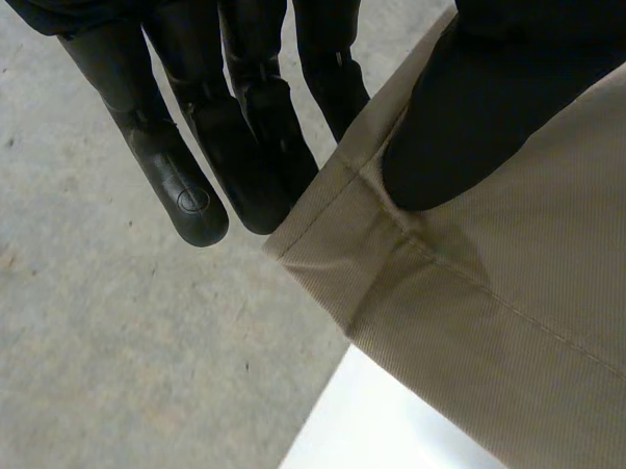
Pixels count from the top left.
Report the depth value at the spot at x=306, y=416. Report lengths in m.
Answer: Approximately 0.514 m
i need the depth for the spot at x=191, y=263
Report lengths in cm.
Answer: Approximately 51.1 cm
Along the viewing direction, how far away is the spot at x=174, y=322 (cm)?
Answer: Approximately 49.8 cm
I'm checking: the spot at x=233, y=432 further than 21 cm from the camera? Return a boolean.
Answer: True
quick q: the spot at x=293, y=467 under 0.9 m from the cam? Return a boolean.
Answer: True
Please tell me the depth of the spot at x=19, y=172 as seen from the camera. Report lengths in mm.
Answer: Approximately 485 mm
